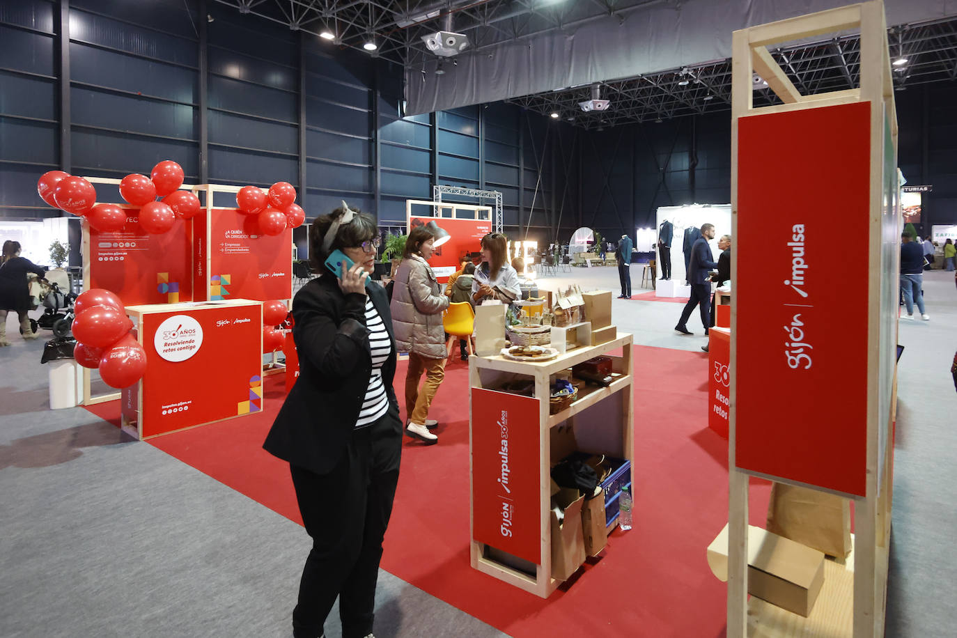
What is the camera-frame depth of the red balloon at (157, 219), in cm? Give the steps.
Opposite edges: (138, 217), (175, 217)
True size across the line of sight: about 30.7 cm
Size in the image = 175 - 138 = 37 px
Focal length: about 550 px
Depth = focal length * true size / size in the image = 550 * 30.7 / 37 = 456.4 cm
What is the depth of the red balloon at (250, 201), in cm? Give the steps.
Opposite edges: (236, 199), (267, 200)
True size across the line of sight: about 29.4 cm
Size in the image = sqrt((267 - 236)^2 + (200 - 199)^2) = 31 px
Depth = focal length * true size / size in the image = 550 * 29.4 / 31 = 521.6 cm
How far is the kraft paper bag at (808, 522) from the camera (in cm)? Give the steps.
Opposite edges: (767, 511), (850, 531)
True size across the line of sight: about 28.9 cm
Size in the image = sqrt((850 - 767)^2 + (531 - 511)^2) = 85 px
Depth = focal length * true size / size in the image = 550 * 28.9 / 85 = 187.0 cm
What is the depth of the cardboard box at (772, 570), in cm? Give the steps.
Opposite edges: (709, 544), (820, 589)
True size across the line of sight: about 34.6 cm
Size in the image = sqrt((820 - 709)^2 + (589 - 544)^2) = 120 px
Depth = focal length * true size / size in the image = 550 * 34.6 / 120 = 158.6 cm
